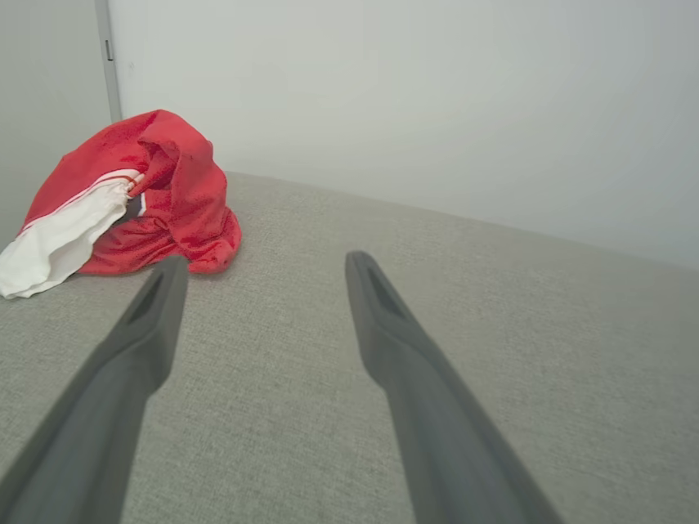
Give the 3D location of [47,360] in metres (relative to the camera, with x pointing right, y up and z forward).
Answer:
(-0.189, -0.064, 0.226)

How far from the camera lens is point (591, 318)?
348mm

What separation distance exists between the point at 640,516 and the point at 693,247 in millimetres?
599

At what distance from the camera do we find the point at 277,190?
47.9 cm

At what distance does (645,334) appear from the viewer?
1.121 ft

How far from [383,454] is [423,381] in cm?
17.1

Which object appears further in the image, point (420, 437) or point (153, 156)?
point (153, 156)

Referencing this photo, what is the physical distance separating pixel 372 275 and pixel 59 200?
0.368 meters

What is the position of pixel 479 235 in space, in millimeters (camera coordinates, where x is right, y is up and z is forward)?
(137, 30, 454)

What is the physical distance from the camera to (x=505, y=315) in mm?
333

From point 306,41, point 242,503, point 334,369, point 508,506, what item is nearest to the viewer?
point 508,506

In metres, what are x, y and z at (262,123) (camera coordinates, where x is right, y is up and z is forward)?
(-0.158, 0.255, 0.703)

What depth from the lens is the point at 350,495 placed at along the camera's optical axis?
20.2 cm

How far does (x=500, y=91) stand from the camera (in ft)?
1.985

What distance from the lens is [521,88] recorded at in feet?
1.962

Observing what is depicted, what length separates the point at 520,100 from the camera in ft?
1.989

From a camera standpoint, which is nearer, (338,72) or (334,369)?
(334,369)

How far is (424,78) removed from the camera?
2.015 feet

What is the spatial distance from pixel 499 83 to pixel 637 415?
484 mm

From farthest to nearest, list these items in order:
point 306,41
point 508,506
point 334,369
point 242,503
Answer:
1. point 306,41
2. point 334,369
3. point 242,503
4. point 508,506

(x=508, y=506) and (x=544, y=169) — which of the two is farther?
(x=544, y=169)

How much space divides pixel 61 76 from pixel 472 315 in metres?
0.716

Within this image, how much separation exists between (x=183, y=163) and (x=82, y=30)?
0.567m
